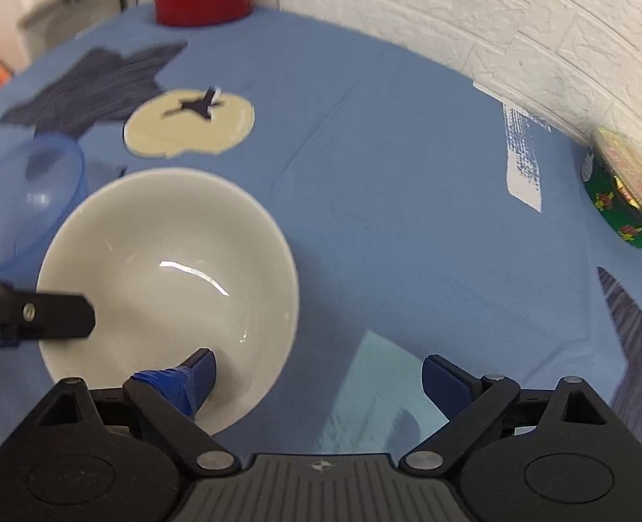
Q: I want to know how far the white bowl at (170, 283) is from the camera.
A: 16.9 centimeters
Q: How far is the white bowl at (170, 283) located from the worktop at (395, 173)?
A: 17.8 centimeters
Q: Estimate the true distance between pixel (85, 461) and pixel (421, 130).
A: 32.4 centimeters
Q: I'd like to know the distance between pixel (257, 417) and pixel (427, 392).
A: 8.2 centimeters
